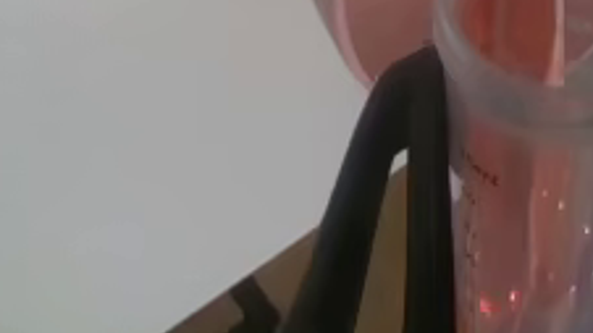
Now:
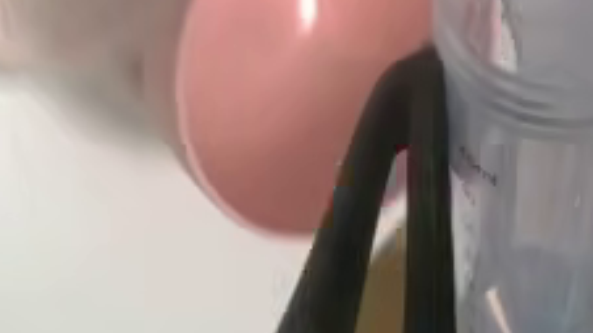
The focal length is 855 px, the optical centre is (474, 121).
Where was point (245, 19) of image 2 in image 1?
out of view
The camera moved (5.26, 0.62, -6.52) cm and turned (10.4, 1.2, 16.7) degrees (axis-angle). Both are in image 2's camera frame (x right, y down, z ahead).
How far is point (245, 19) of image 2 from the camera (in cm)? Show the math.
In image 1: out of view, so can't triangulate
Depth: about 35.3 cm
